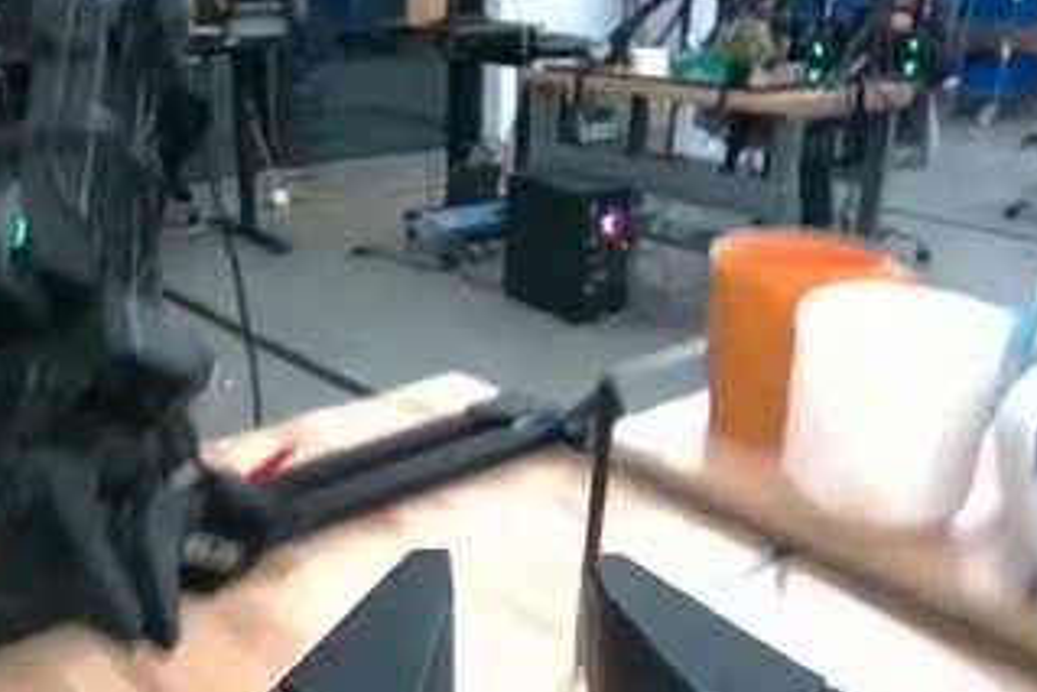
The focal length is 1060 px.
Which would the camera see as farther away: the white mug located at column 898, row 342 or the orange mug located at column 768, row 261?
orange mug

